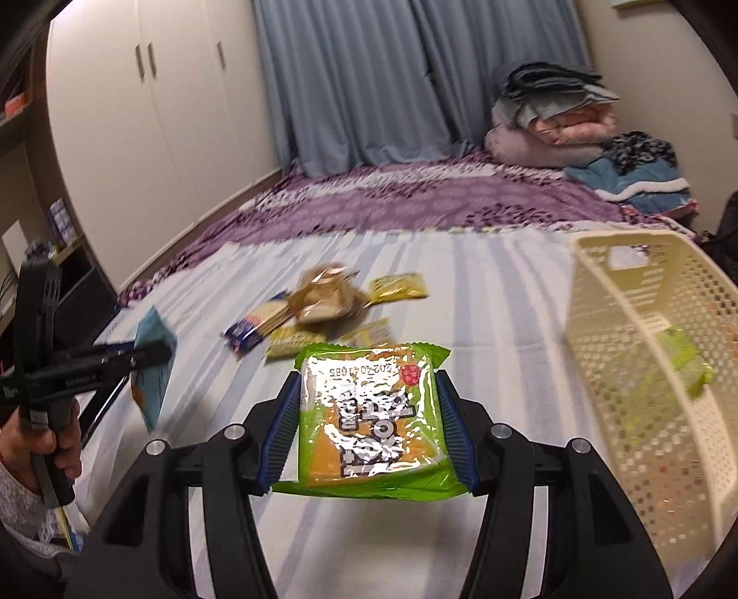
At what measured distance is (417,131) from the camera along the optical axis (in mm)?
1266

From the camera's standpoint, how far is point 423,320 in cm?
31.7

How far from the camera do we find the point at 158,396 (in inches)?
7.43

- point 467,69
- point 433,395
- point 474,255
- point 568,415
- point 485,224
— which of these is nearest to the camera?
point 433,395

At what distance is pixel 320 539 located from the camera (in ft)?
0.48

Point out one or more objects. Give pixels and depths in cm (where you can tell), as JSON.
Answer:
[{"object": "cream perforated basket", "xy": [646, 369]}, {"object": "green snack packet", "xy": [371, 414], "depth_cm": 10.0}]

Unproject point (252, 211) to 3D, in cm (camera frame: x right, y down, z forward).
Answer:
(-53.7, -42.6, 119.1)

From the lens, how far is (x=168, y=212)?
812 millimetres

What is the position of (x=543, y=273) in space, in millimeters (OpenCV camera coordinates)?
(246, -42, 343)

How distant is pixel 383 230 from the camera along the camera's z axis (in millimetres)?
747

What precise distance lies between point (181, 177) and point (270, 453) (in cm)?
116.3

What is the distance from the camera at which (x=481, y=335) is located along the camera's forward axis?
276 mm

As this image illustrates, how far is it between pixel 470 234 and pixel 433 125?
937 millimetres

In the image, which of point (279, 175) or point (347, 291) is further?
point (279, 175)

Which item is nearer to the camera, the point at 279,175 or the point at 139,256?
the point at 139,256

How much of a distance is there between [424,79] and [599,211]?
1005 millimetres

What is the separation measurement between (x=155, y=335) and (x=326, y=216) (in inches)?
31.66

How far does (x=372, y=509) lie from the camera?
0.16 m
